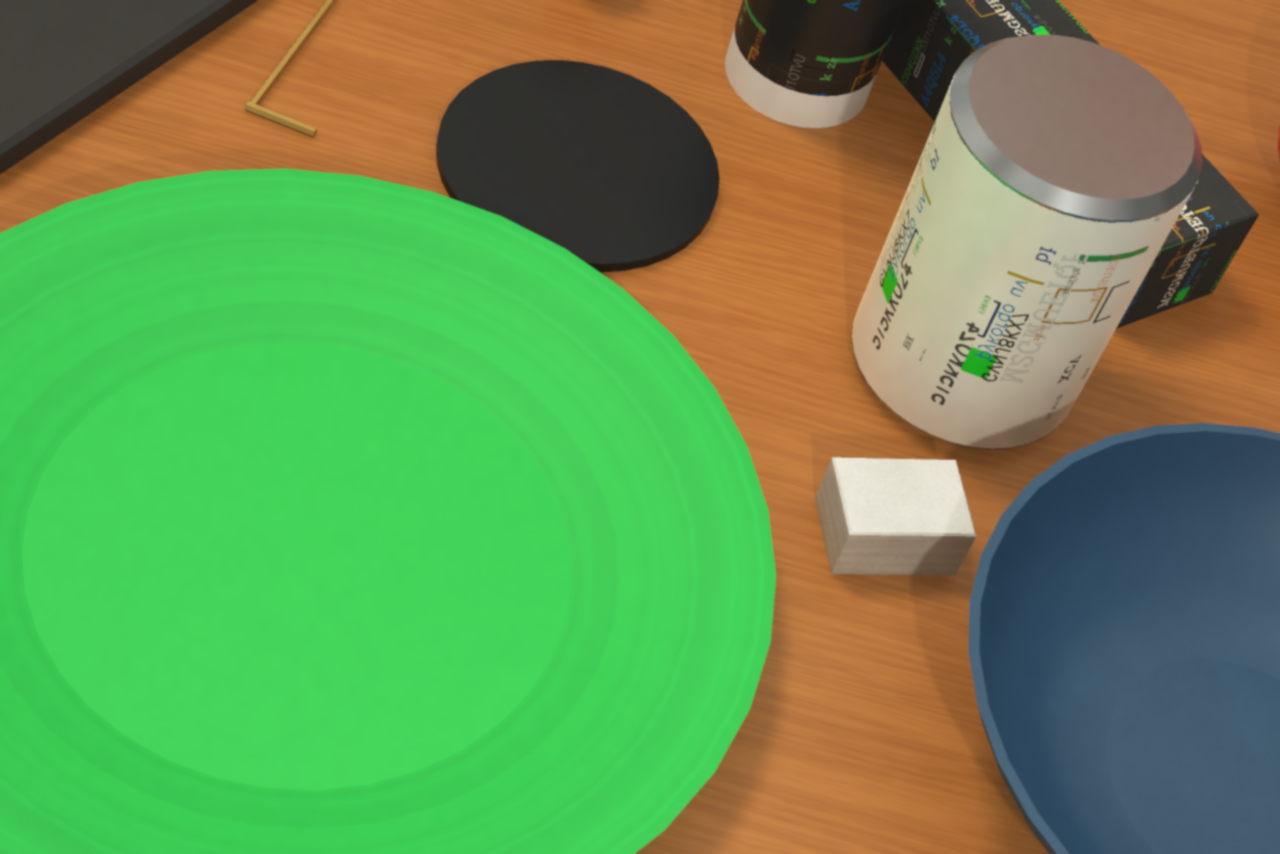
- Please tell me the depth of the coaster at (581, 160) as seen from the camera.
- 699 mm
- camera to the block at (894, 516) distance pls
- 609 mm
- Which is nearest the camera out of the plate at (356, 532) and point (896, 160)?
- The plate at (356, 532)
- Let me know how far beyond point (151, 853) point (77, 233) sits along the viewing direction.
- 109 mm
